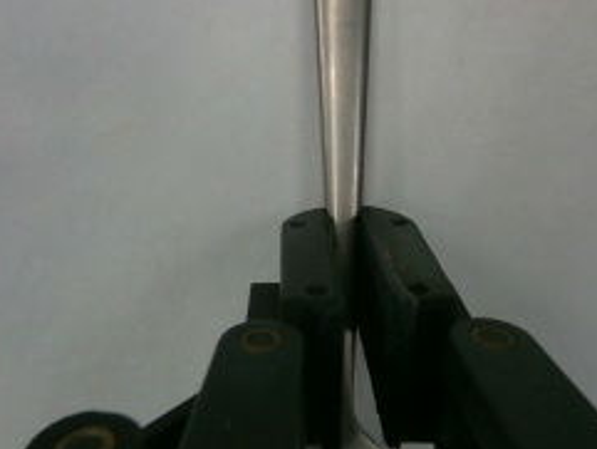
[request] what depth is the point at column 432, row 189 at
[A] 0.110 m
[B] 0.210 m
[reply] [A]
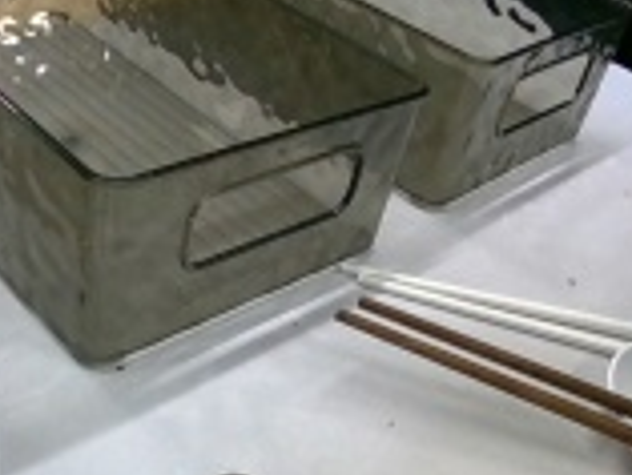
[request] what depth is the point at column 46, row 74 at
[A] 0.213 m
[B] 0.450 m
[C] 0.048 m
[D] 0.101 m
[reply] [B]
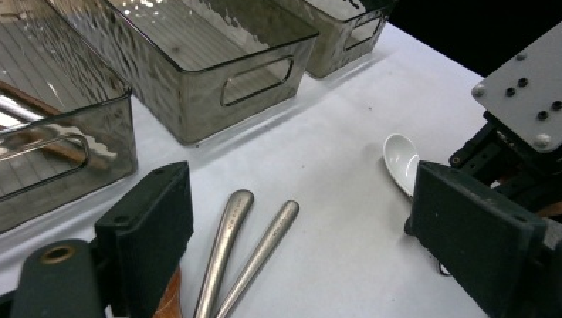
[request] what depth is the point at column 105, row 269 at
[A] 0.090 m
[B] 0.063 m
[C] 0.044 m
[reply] [B]
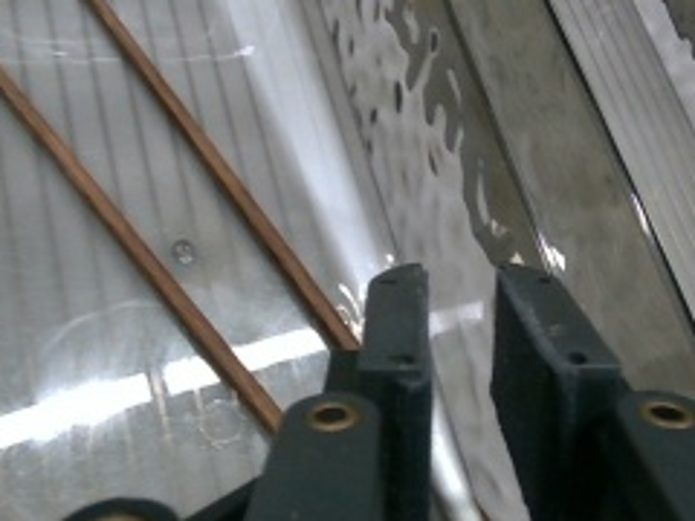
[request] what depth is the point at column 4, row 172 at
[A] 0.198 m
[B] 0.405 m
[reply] [A]
